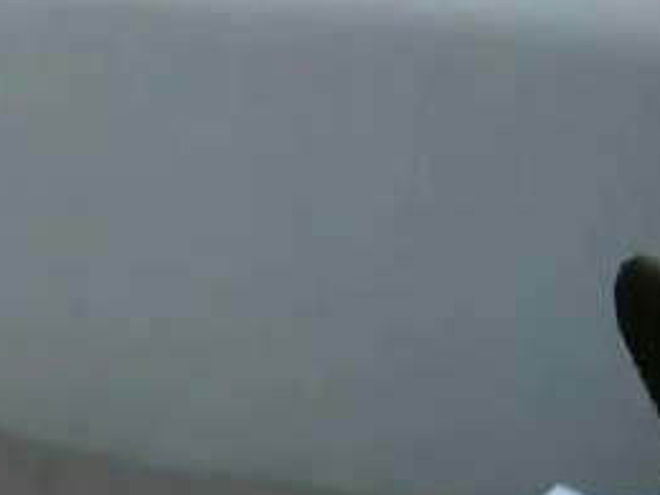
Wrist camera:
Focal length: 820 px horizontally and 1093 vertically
- the point at [186, 148] depth (from camera): 30.5 inches.
- the point at [168, 422] depth (from camera): 32.2 inches.
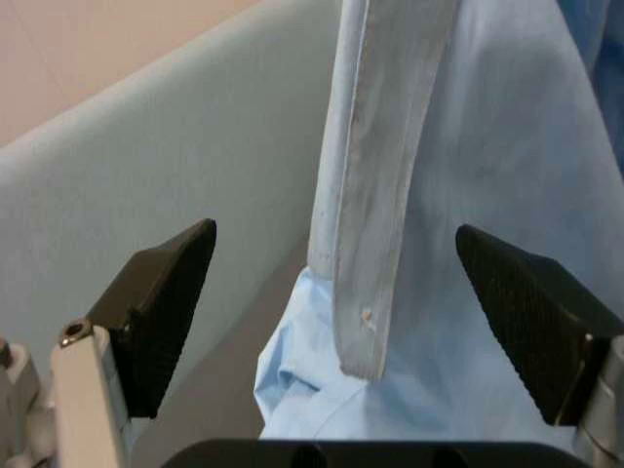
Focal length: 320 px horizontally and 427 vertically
- the point at [314, 75] depth (from camera): 29.0 inches.
- the point at [88, 114] depth (from camera): 19.5 inches.
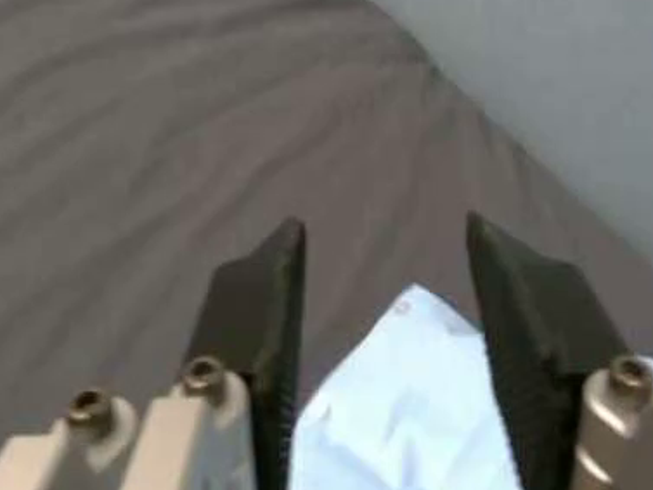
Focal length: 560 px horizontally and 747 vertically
- the point at [523, 118] depth (from camera): 23.6 inches.
- the point at [328, 243] depth (from camera): 18.0 inches.
